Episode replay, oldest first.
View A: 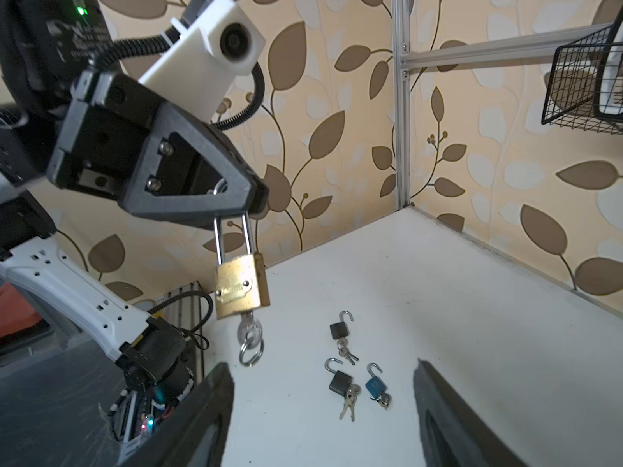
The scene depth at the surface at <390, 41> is 0.718 m.
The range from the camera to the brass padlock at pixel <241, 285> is 0.132 m.
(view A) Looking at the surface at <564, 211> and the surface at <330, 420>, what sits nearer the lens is the surface at <330, 420>.
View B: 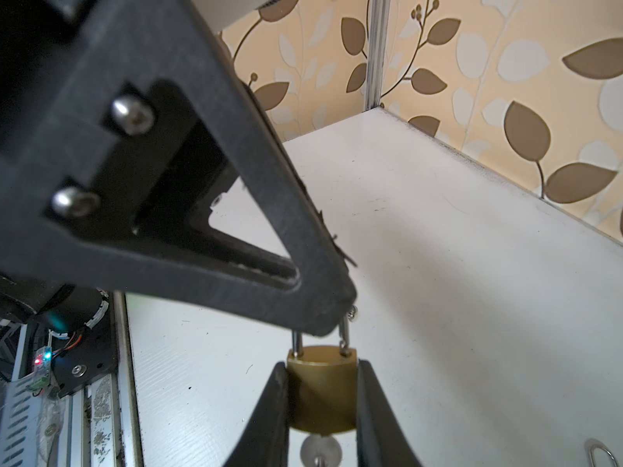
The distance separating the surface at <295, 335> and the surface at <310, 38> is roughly 0.712 m.
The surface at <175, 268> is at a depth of 0.062 m.
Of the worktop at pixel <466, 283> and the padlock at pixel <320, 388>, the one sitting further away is the worktop.
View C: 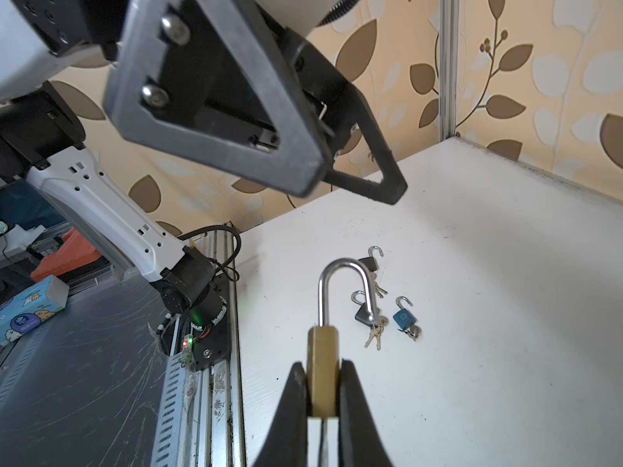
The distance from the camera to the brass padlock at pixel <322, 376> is 0.081 m.
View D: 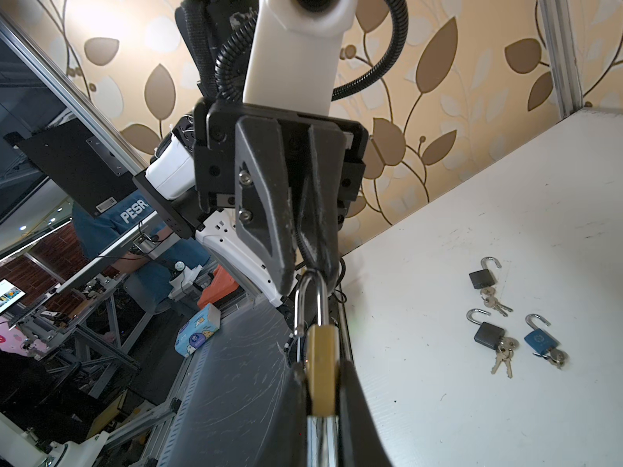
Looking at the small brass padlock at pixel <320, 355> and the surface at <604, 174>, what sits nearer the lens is the small brass padlock at pixel <320, 355>.
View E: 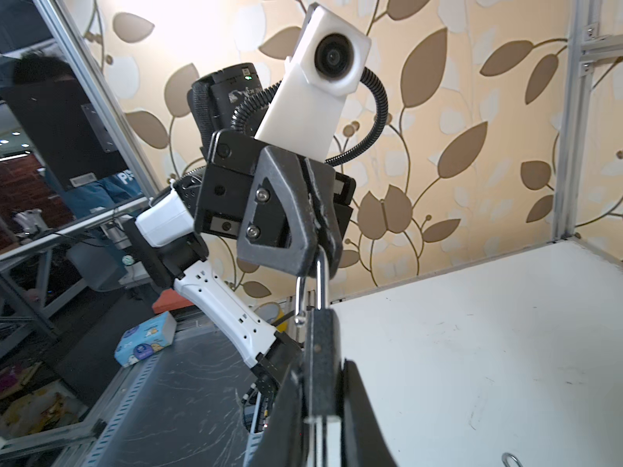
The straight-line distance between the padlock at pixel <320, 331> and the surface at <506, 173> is 0.787 m.
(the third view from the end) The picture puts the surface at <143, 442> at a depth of 0.396 m.
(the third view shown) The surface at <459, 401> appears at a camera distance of 0.314 m.
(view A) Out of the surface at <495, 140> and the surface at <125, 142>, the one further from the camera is the surface at <495, 140>.
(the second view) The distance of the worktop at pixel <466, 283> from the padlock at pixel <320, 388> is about 0.377 m.
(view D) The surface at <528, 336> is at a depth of 0.339 m.
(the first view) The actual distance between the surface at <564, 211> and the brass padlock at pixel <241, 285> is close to 0.651 m.
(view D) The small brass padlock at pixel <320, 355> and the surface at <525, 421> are 0.361 m apart.
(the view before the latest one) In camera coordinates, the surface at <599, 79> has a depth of 0.558 m.
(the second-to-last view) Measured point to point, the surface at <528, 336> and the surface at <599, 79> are 0.627 m apart.
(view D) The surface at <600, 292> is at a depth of 0.332 m.
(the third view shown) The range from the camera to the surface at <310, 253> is 0.585 m.
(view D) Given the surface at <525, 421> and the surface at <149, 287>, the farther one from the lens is the surface at <149, 287>.
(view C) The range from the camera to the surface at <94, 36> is 0.171 m.
